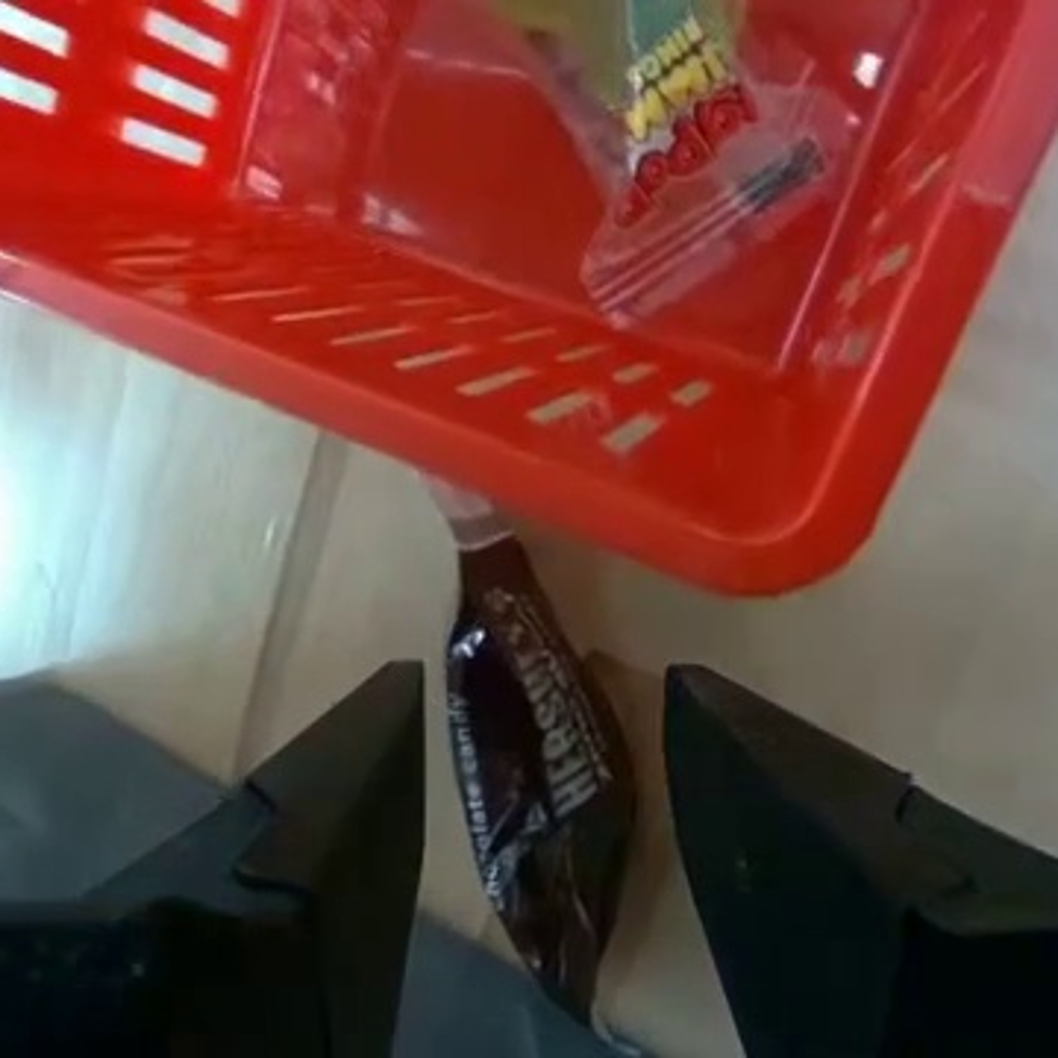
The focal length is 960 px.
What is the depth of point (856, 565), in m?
0.117
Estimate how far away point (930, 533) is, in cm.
11.4
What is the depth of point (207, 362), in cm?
8.3
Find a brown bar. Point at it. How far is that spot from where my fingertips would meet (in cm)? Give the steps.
Where the fingertips would meet: pixel (548, 705), depth ≈ 11.0 cm
Brown bar: pixel (533, 794), depth ≈ 12.1 cm
Forward = object depth - fingertip depth = 12.1 - 11.0 = 1.1 cm
Right of the fingertips ≈ -0.1 cm
Down from the fingertips ≈ 1.4 cm
Distance = √(forward² + right² + down²) = √(1.1² + (-0.1)² + 1.4²) = 1.8 cm
